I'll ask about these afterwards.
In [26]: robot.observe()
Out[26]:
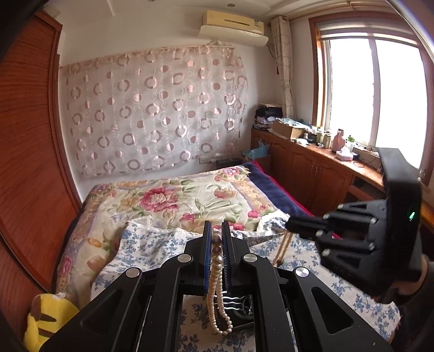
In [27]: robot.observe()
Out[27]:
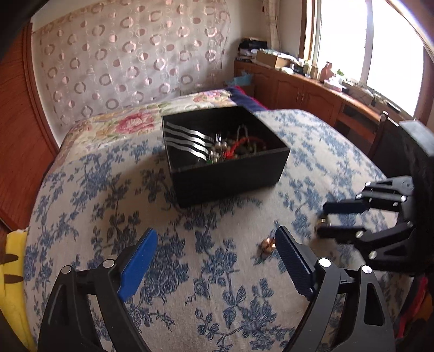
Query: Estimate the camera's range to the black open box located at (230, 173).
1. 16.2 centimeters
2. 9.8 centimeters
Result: 1.
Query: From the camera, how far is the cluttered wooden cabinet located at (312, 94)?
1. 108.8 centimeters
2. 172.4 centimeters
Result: 1.
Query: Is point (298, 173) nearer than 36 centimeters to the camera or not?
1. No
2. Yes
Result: 2.
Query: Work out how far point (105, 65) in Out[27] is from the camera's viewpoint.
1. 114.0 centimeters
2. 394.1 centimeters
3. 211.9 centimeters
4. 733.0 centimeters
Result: 1.
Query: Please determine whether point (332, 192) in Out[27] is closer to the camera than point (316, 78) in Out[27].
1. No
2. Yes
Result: 2.
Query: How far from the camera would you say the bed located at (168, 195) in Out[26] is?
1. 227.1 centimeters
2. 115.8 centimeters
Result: 2.
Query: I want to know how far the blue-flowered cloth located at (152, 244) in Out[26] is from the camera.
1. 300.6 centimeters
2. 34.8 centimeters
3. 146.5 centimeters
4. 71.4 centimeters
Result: 4.
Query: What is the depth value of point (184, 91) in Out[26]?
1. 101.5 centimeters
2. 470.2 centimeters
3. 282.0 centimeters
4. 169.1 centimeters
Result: 4.
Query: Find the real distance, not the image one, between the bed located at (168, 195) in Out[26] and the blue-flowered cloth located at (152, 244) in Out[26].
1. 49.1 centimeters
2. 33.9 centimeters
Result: 1.
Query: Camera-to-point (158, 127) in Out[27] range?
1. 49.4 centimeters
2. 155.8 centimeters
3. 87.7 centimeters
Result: 3.
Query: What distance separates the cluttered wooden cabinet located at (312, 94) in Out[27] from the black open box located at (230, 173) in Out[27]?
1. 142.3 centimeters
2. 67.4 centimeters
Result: 1.
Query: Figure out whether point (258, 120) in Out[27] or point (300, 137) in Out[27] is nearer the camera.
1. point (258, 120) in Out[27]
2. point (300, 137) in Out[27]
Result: 1.
